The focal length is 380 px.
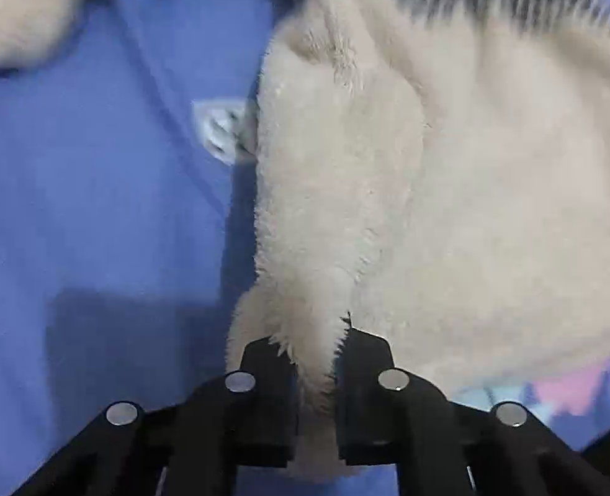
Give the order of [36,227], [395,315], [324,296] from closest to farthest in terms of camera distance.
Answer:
[324,296] < [395,315] < [36,227]

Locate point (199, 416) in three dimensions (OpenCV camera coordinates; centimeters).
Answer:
(-2.1, 3.4, 7.0)

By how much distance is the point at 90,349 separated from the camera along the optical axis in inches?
6.67

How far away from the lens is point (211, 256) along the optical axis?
7.08 inches

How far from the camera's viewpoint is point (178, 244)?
0.181 meters

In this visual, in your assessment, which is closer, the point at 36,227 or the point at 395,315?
the point at 395,315

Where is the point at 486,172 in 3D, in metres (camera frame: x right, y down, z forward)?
(0.086, -0.035, 0.165)

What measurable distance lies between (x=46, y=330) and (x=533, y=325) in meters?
0.243

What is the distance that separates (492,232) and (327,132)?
0.086m

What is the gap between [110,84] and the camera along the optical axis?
0.187 metres

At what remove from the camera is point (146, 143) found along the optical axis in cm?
18.5

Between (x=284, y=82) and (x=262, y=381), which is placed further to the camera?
(x=284, y=82)

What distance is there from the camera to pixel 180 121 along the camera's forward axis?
0.602 ft

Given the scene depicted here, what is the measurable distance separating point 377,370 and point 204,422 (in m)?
0.041

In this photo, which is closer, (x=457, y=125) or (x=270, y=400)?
(x=270, y=400)

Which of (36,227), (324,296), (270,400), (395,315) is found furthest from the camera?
(36,227)

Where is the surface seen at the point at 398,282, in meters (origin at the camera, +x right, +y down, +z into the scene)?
(0.037, 0.014, 0.147)

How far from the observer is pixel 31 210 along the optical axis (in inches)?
6.91

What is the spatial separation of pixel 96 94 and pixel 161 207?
0.084 metres

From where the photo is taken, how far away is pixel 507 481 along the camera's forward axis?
0.054 m

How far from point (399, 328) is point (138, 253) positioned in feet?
0.421

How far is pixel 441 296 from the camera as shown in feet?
0.481

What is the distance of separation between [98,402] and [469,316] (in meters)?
0.183
